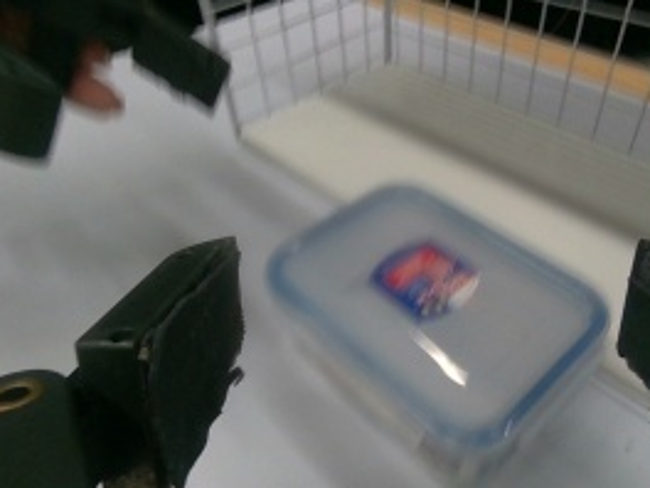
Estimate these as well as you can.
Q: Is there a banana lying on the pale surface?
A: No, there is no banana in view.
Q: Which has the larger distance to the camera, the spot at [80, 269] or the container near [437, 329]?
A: The spot at [80, 269]
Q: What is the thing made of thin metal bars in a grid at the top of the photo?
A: A wire rack or basket
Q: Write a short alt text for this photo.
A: A clear lidded container with a blue rim sits on a pale surface near a wire rack, with dark gripper parts around the edges.
